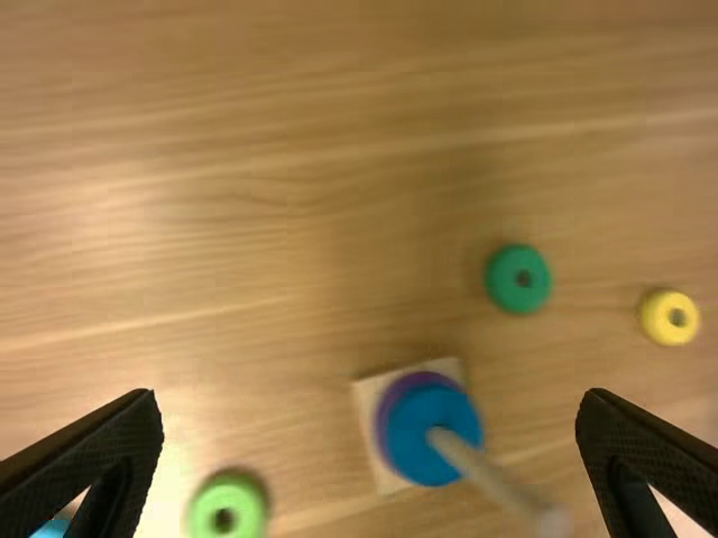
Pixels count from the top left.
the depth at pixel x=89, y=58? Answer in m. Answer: Close to 0.336 m.
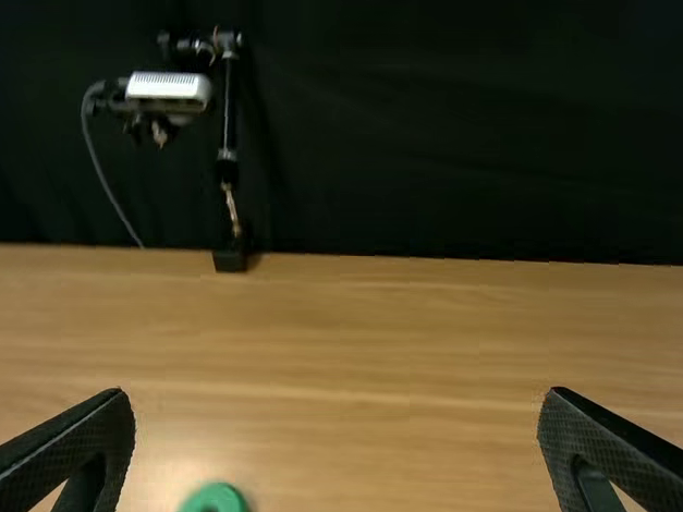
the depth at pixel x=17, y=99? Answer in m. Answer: Close to 0.684 m.
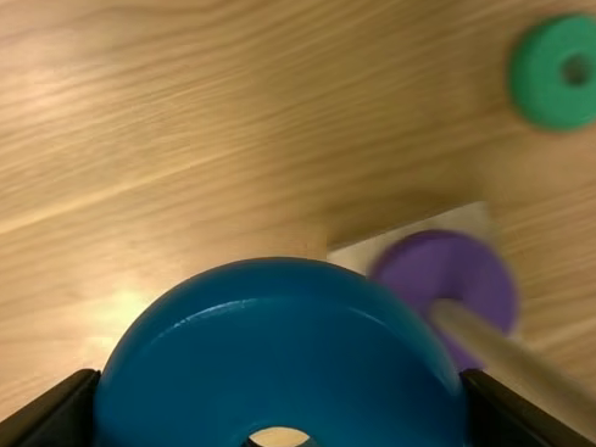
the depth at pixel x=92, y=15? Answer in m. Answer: Close to 0.238 m.
